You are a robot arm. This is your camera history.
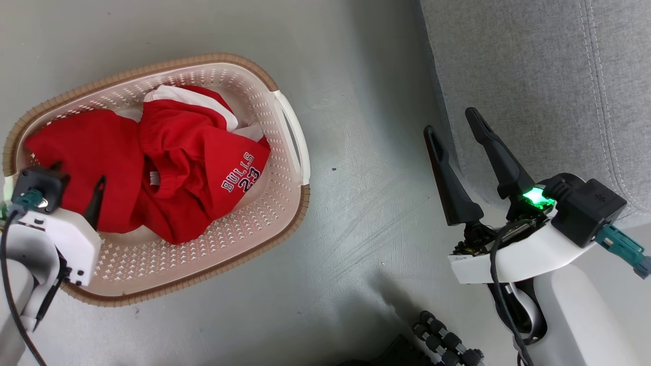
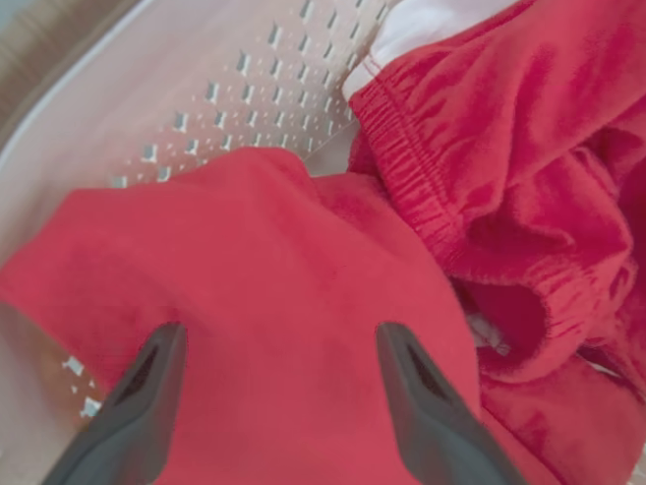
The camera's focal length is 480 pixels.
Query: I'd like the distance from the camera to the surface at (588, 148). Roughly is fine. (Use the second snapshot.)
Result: 0.13 meters.
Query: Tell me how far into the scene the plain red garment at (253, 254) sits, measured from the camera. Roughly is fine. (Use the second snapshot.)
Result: 0.10 meters.
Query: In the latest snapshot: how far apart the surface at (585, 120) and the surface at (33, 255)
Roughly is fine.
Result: 0.12 meters.
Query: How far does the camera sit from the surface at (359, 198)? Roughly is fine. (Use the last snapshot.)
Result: 0.14 meters.
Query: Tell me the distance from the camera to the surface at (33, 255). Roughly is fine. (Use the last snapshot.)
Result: 0.09 meters.
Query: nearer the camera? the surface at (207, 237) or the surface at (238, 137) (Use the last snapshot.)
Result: The surface at (207, 237).
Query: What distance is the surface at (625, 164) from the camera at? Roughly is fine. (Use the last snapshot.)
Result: 0.13 meters.
